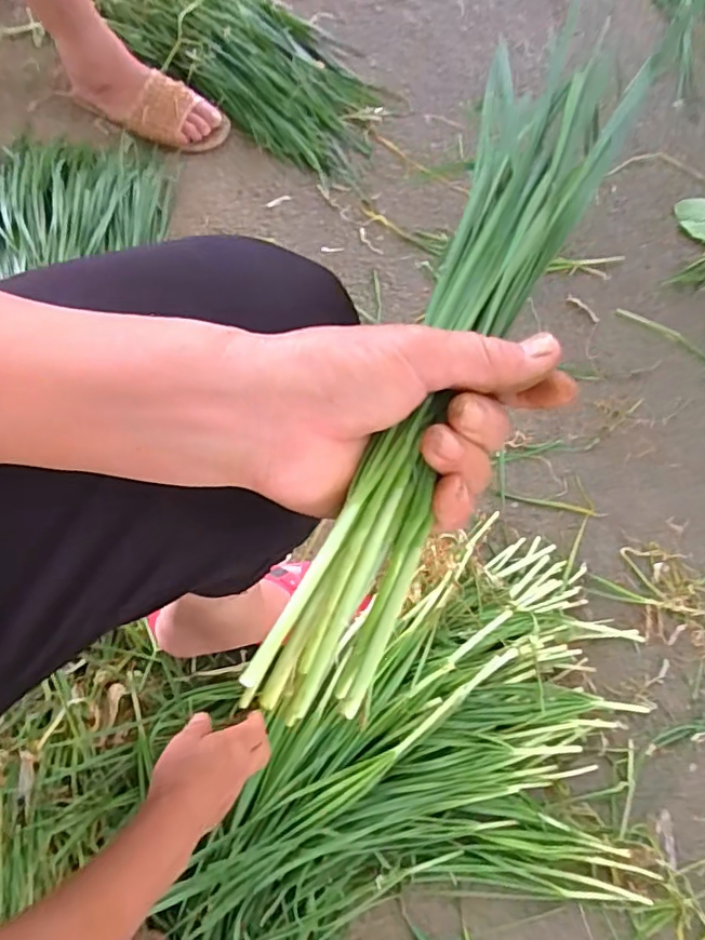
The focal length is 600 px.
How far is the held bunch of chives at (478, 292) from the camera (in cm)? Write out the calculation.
Opposite edges: (596, 56), (286, 724)
Actual size: about 30.7 cm
Size in pixels = sqrt((596 - 286)^2 + (724 - 56)^2) = 736 px
Distance from the camera = focal length * actual size / size in pixels = 600 * 30.7 / 736 = 25.0 cm
